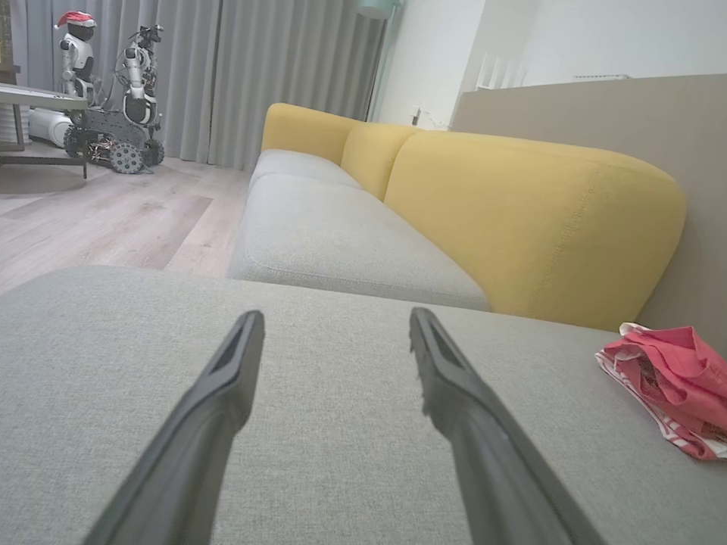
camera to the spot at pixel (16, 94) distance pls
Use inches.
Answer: Roughly 56.0 in.
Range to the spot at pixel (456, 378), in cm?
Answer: Roughly 7.9 cm.
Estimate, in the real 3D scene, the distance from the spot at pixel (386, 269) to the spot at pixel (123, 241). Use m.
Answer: Roughly 1.182 m.
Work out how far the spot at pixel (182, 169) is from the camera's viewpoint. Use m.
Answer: Roughly 2.937 m.
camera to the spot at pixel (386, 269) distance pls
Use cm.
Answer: Roughly 77.9 cm.
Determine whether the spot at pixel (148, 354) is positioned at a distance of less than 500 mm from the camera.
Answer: Yes.
